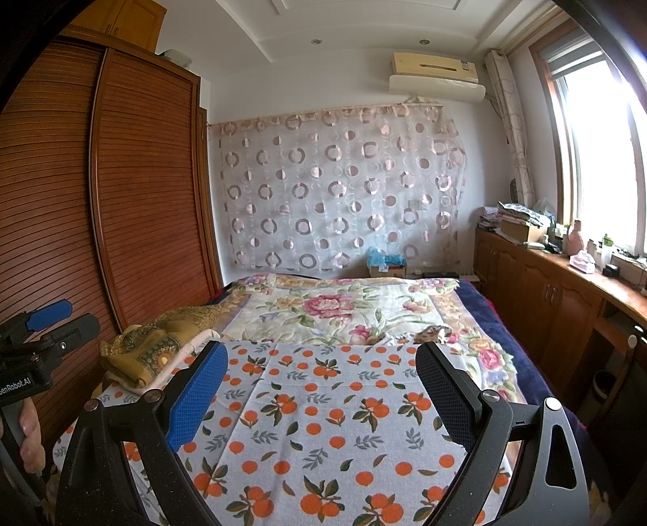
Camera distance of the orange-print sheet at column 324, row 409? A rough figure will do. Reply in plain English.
The depth of the orange-print sheet at column 324, row 409 is 0.3 metres.
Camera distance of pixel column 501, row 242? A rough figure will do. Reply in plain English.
The depth of pixel column 501, row 242 is 1.5 metres.
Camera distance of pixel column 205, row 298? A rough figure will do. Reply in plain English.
The depth of pixel column 205, row 298 is 1.3 metres.
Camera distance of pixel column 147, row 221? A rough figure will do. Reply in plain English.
The depth of pixel column 147, row 221 is 0.9 metres.
